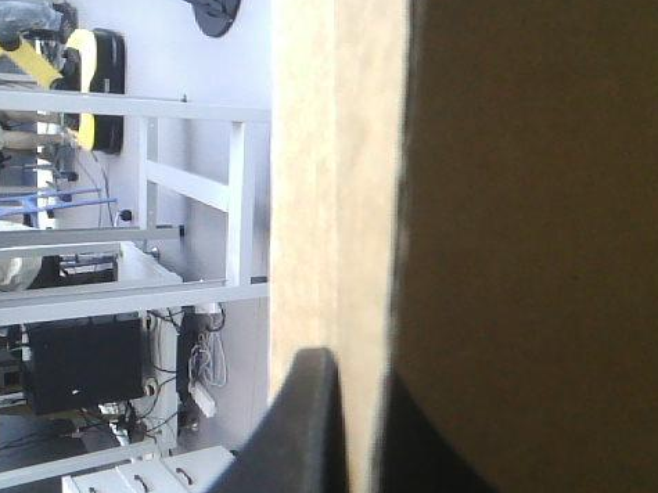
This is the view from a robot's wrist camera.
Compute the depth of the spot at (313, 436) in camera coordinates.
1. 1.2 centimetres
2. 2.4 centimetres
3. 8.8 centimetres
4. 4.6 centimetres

3.

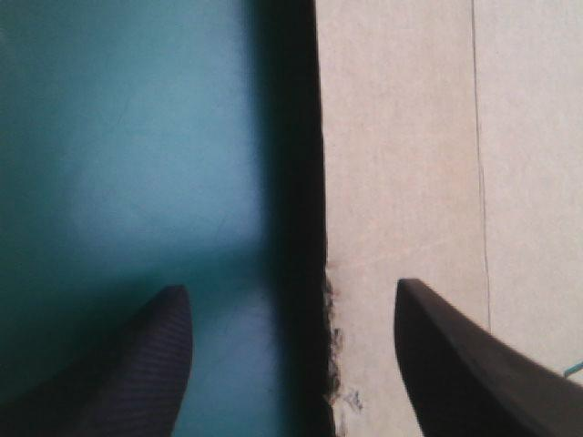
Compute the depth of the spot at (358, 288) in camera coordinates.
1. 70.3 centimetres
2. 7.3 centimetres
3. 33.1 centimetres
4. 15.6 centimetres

4.

